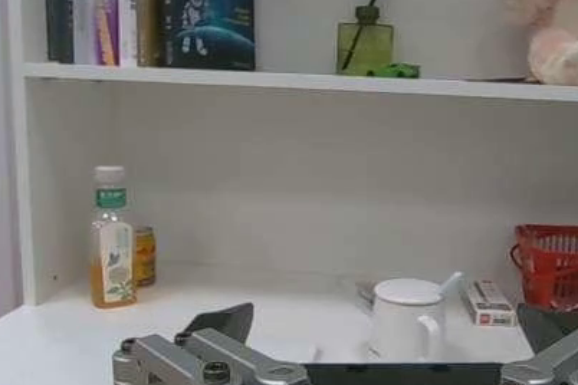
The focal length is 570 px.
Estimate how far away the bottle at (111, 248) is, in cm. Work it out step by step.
True span ≈ 20.1 cm
Edges: (110, 167), (113, 306)
Span in pixels = √((113 - 110)² + (306 - 167)²) = 139 px
Depth = focal length × true span / span in pixels = 570 × 20.1 / 139 = 82.4 cm
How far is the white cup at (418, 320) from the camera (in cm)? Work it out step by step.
True span ≈ 8.2 cm
Edges: (373, 320), (443, 320)
Span in pixels = 443 - 373 = 70 px
Depth = focal length × true span / span in pixels = 570 × 8.2 / 70 = 66.8 cm
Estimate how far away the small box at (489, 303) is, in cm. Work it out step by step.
True span ≈ 6.8 cm
Edges: (465, 303), (511, 303)
Span in pixels = 511 - 465 = 46 px
Depth = focal length × true span / span in pixels = 570 × 6.8 / 46 = 84.3 cm
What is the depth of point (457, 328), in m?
0.80
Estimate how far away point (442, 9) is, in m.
0.93
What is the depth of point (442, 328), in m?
0.63
